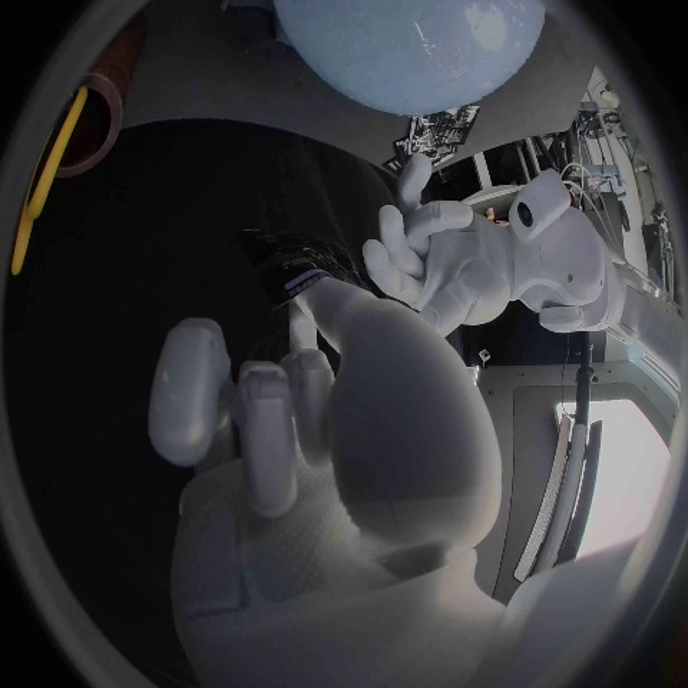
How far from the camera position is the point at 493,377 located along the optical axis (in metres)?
2.23

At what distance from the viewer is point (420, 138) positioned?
0.33 metres

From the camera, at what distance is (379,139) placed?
34.2 cm

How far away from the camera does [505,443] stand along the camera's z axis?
1.35 metres

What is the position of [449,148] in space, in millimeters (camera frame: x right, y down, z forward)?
(300, -425, 369)

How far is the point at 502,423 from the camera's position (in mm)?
1561

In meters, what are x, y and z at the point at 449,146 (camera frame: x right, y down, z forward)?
(0.296, -0.423, 0.363)

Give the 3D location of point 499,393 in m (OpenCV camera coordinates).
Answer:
(2.055, 0.514, 1.934)

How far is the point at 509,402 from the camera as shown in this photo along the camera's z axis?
1.73 m

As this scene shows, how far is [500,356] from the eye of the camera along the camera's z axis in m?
2.27

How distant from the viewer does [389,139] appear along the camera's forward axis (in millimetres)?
345

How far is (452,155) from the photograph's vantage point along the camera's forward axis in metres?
0.41
